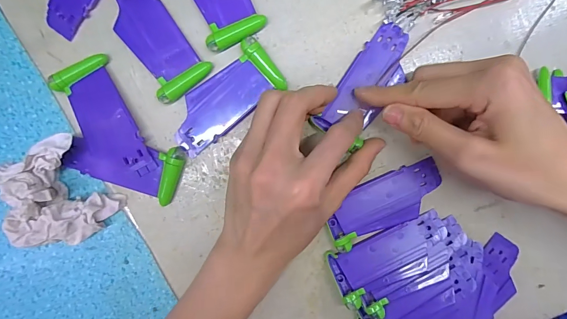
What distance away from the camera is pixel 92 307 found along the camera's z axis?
0.852 feet

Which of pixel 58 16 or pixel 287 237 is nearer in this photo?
pixel 287 237

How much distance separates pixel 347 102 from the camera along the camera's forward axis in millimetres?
239

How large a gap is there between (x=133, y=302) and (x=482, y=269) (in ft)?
0.88

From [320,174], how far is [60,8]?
0.716 feet

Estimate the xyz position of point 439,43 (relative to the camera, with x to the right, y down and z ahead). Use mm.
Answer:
(112, -83, 239)

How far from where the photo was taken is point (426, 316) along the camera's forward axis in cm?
24.1

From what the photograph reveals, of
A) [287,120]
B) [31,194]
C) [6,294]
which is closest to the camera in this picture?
[287,120]

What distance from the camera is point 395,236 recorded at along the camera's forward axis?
249 millimetres

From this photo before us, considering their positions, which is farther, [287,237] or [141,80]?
[141,80]

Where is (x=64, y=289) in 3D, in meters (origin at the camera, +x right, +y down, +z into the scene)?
(-0.172, 0.102, 0.259)

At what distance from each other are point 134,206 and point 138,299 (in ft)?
0.24

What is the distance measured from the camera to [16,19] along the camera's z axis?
24.5 cm

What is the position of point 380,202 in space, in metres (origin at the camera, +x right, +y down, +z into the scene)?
(0.073, 0.032, 0.246)

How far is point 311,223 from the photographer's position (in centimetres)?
20.5

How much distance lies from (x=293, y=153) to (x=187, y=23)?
12.7cm

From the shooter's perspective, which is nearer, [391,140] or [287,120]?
[287,120]

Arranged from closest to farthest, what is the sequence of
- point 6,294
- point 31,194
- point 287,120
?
point 287,120 → point 31,194 → point 6,294

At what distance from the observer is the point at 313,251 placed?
0.26 metres

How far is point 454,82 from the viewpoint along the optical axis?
0.19m

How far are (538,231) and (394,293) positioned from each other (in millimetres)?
120

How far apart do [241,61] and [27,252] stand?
22.0 cm

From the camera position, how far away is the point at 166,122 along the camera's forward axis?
0.25 metres
